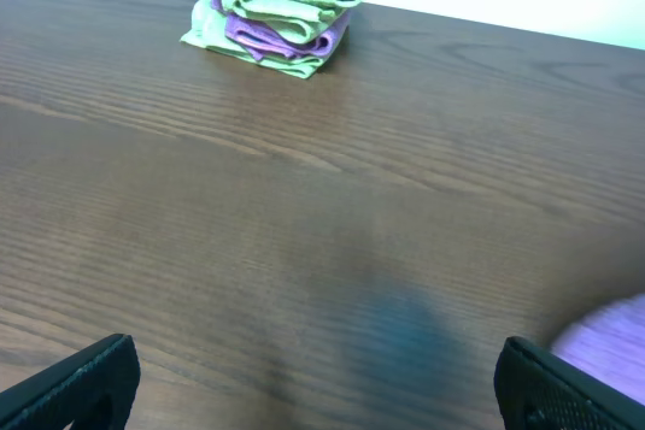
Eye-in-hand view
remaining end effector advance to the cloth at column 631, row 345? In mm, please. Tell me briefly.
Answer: Approximately 107 millimeters.
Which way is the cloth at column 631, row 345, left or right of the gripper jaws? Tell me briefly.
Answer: Right, judging by the image.
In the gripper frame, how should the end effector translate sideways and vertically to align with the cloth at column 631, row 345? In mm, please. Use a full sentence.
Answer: It's 193 millimeters to the right and 101 millimeters down in the gripper's frame.
